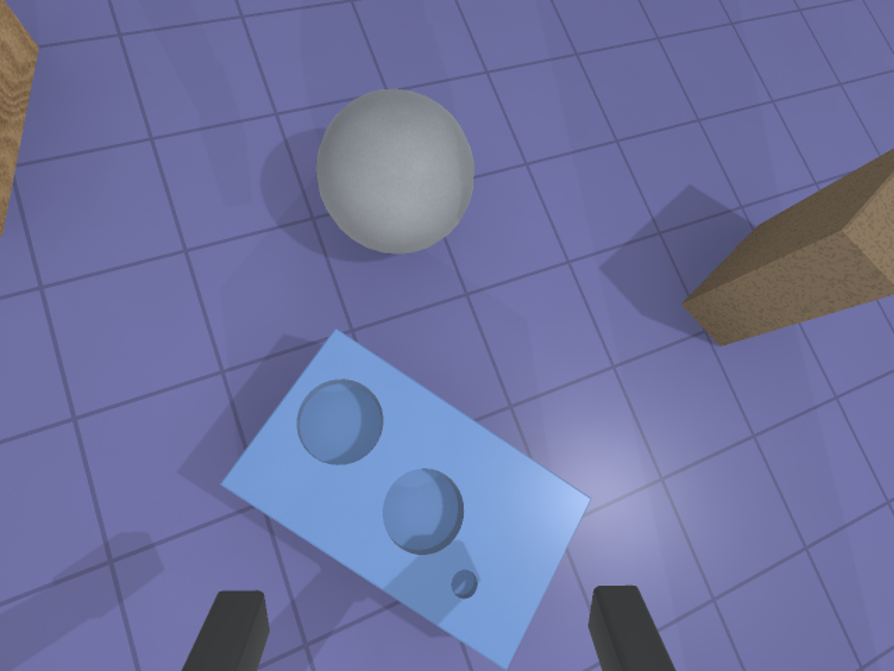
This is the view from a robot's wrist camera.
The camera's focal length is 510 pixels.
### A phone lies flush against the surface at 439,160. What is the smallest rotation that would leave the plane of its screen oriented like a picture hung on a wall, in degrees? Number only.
60

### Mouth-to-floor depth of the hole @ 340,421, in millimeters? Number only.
11

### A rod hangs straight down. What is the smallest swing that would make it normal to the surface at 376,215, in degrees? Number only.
62

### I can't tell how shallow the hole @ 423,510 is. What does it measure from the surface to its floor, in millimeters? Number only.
9

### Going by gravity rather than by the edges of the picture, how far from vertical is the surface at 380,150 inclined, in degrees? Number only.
67

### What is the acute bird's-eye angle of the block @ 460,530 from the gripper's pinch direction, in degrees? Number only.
33

